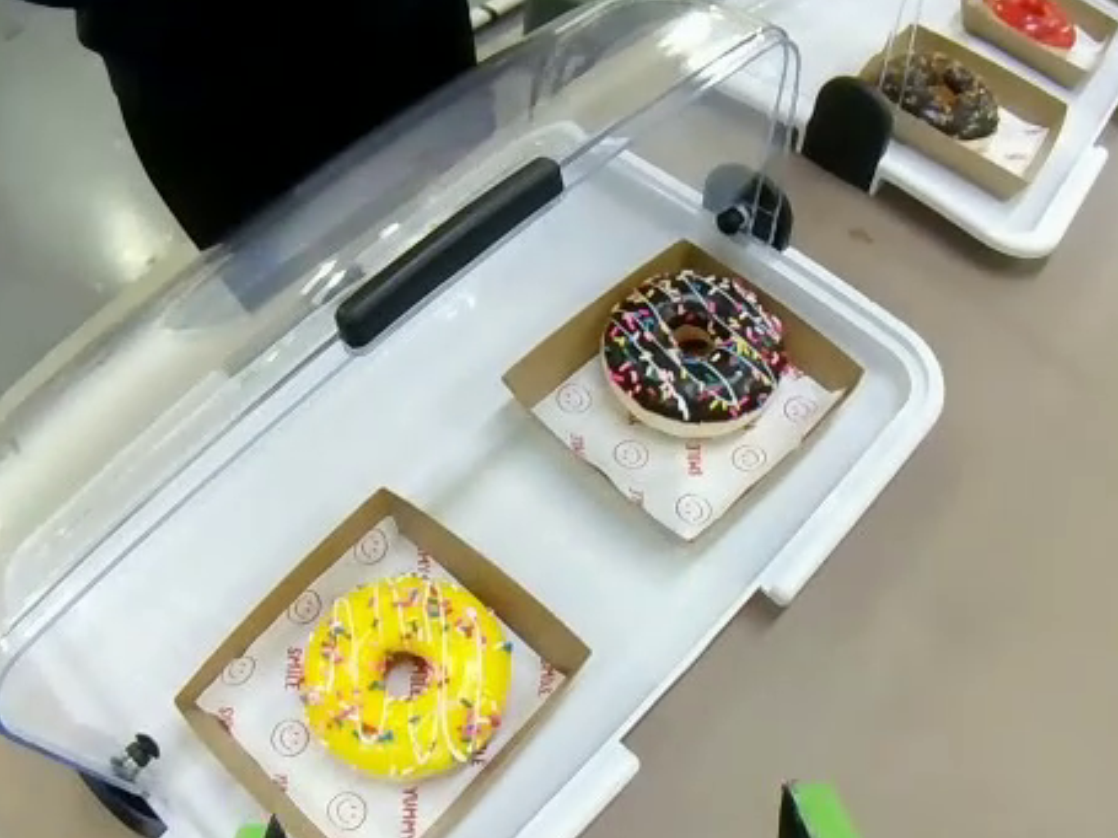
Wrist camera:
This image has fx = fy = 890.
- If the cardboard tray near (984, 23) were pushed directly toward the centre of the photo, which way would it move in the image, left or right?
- Left.
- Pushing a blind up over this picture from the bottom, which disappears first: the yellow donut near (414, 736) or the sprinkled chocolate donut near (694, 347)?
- The yellow donut.
